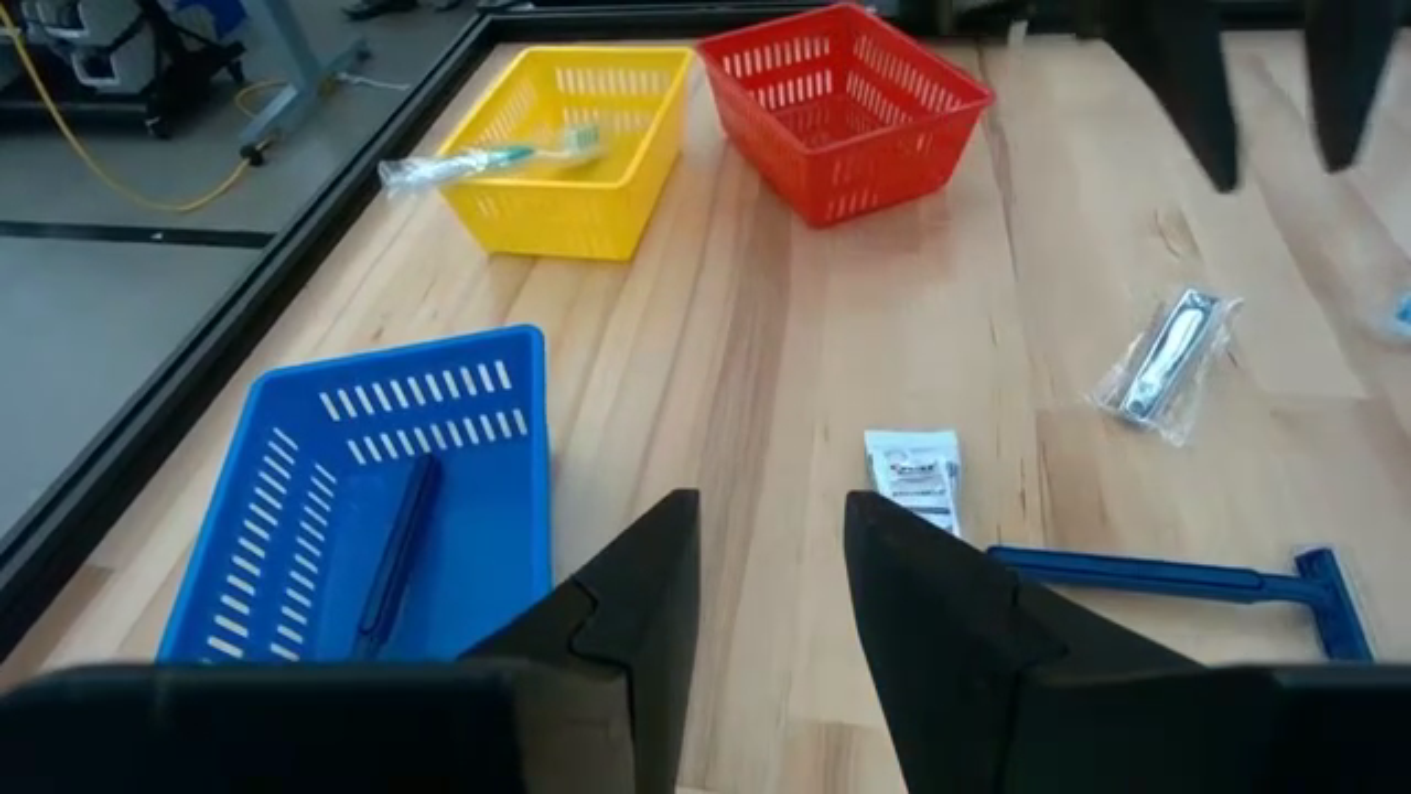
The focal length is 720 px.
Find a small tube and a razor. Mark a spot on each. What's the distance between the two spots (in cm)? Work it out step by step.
Small tube: at (909, 473), depth: about 27.4 cm
Razor: at (1169, 578), depth: about 23.8 cm
Offset across the image: about 8.4 cm
Depth offset = 27.4 - 23.8 = 3.6 cm
Straight-line distance = sqrt(offset across the image^2 + depth offset^2) = sqrt(8.4^2 + 3.6^2) = 9.1 cm
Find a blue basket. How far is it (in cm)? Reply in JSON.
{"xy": [364, 508], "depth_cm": 29.2}
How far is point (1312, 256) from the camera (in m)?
0.35
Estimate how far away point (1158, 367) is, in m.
0.31
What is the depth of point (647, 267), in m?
0.39
